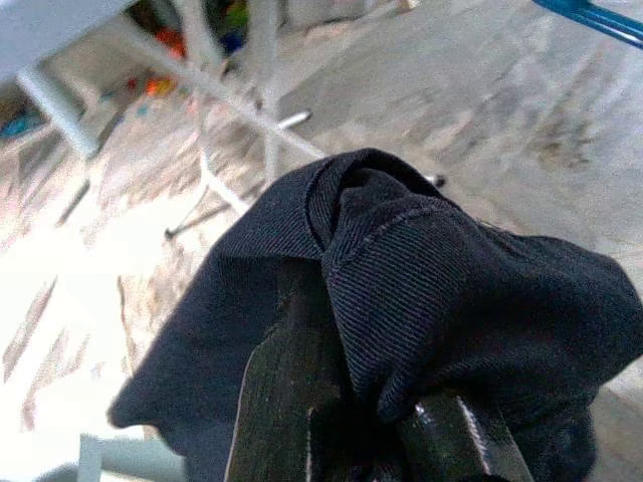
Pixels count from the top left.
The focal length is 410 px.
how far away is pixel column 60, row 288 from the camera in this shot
1266 millimetres.
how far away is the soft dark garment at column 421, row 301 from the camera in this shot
57 millimetres.
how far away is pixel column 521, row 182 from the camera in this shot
969 millimetres.
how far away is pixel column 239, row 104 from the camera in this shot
704 millimetres.
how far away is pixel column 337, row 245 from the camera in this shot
64 millimetres.
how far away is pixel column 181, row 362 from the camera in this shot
118 millimetres.
